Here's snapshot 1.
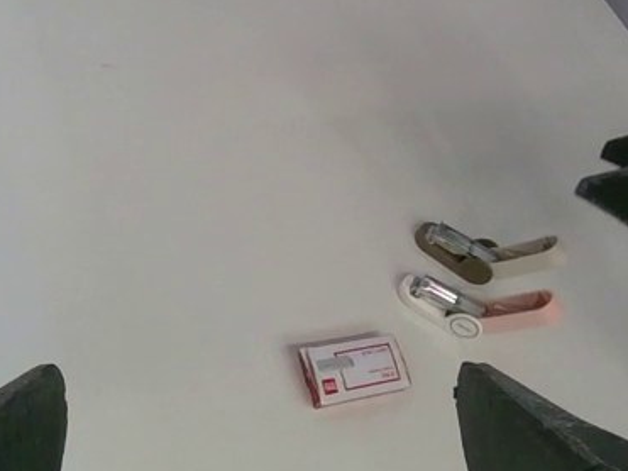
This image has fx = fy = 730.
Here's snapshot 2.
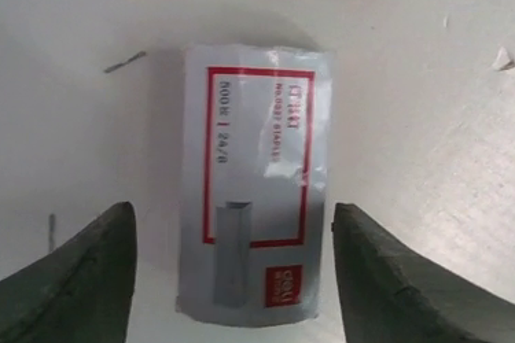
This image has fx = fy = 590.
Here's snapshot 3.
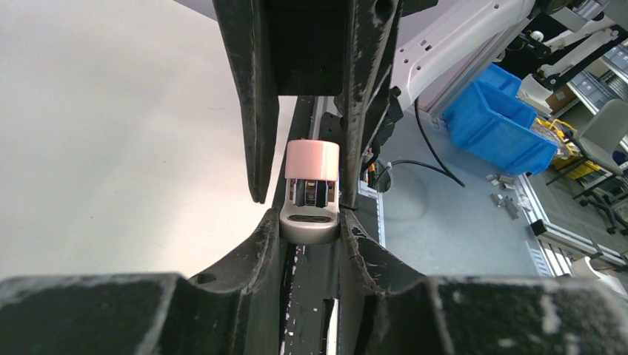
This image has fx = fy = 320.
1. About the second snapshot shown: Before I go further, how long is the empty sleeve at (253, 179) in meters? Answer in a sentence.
A ruler laid along the empty sleeve at (253, 179) would read about 0.068 metres.
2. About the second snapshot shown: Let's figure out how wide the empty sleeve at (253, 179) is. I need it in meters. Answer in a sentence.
Width-wise, the empty sleeve at (253, 179) comes in at 0.036 metres.
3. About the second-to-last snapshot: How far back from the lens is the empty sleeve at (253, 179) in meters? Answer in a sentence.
From where the picture was taken, the empty sleeve at (253, 179) is about 0.142 metres away.
